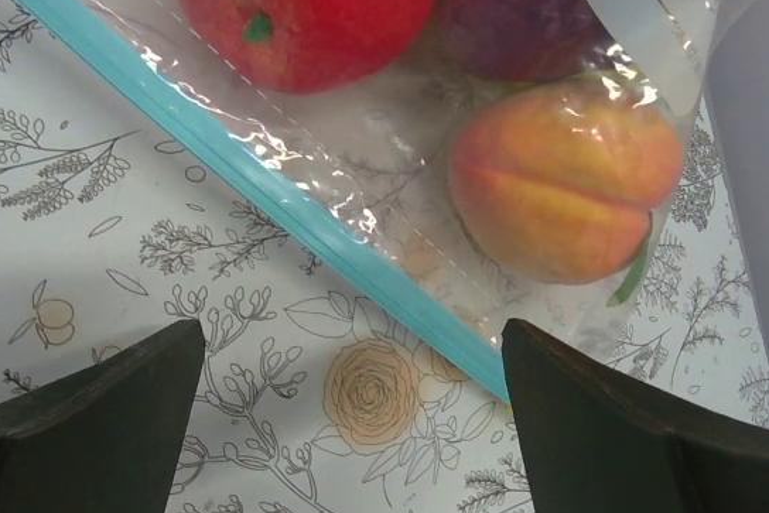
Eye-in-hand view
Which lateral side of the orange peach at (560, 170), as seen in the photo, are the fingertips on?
left

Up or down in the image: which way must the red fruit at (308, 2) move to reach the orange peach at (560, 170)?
down

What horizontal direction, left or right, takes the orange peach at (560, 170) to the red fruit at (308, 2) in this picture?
left

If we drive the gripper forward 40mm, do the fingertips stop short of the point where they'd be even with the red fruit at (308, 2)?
yes

